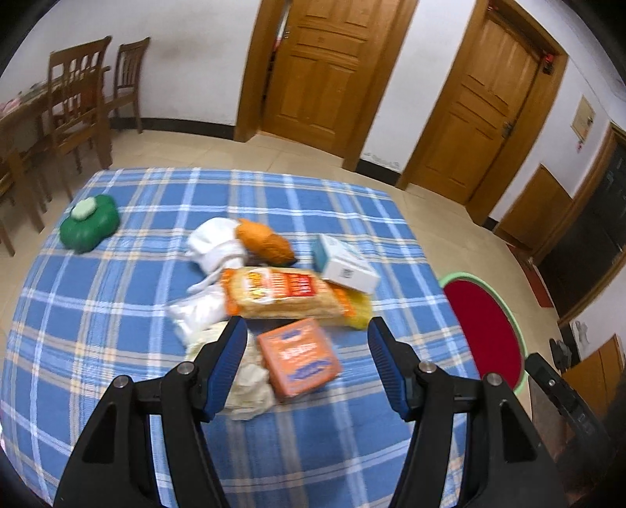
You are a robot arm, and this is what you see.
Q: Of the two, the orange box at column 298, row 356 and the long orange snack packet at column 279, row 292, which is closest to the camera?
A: It's the orange box.
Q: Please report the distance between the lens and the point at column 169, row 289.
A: 204 mm, roughly.
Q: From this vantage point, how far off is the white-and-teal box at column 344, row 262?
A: Roughly 199 mm.
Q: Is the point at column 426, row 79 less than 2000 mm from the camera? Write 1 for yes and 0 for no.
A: 1
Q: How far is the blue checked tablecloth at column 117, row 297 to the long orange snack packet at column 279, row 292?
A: I'd say 168 mm.
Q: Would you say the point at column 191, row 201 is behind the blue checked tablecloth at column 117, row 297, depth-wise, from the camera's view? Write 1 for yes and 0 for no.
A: 1
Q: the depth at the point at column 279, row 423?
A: Somewhere near 153 mm.
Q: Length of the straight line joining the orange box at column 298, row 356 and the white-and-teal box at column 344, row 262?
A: Just about 87 mm.
